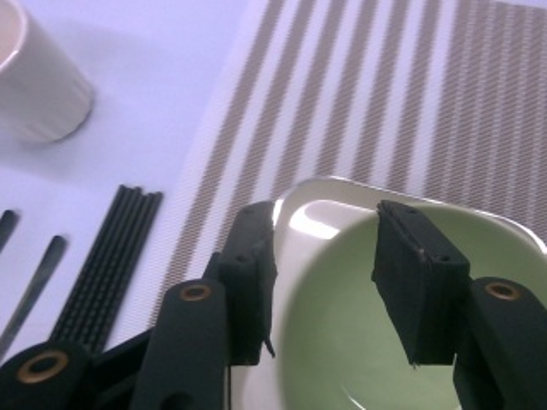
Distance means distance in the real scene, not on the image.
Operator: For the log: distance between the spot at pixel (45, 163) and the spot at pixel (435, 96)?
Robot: 263 millimeters
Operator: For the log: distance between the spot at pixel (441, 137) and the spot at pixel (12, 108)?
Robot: 255 millimeters
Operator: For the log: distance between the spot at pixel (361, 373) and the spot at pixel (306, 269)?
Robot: 77 millimeters
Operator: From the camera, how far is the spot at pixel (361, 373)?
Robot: 185 millimeters
